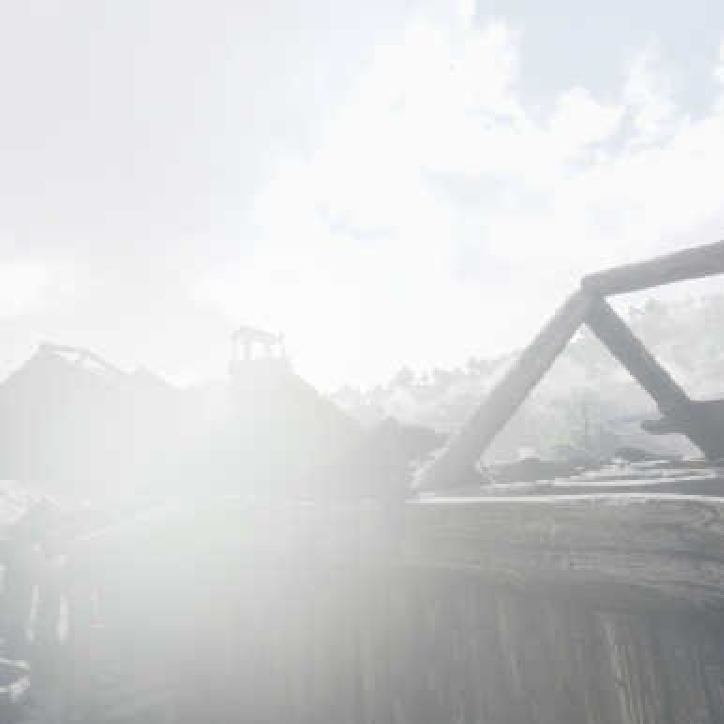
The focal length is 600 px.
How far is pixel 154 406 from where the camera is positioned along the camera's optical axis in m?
40.6

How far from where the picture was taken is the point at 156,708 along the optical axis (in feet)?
30.4

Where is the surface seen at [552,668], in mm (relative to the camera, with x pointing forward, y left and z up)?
(5457, -1540, -2592)

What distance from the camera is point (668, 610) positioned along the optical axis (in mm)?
4785

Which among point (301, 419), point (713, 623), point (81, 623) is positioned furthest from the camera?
point (301, 419)

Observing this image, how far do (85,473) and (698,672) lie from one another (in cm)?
3177

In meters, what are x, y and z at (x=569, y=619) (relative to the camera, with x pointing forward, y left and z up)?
(5.38, -1.65, -2.14)

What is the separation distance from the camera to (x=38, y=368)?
3538 cm

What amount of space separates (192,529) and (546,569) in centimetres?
680

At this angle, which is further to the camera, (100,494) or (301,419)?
(100,494)

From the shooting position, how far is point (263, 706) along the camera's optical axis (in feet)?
28.0

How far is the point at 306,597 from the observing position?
26.5 feet

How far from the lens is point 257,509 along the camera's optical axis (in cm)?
913

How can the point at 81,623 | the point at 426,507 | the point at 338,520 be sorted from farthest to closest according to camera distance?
the point at 81,623, the point at 338,520, the point at 426,507

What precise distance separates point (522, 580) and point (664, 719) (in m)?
1.31

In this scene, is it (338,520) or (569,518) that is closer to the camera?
(569,518)

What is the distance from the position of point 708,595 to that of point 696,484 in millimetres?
2577

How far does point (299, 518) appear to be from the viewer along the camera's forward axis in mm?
8292

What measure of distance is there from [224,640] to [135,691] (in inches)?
72.4

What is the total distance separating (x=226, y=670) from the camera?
936cm

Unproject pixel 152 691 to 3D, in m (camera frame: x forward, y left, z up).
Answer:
(9.76, 3.55, -5.53)

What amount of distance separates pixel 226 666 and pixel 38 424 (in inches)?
1223

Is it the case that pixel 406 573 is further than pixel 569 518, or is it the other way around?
pixel 406 573
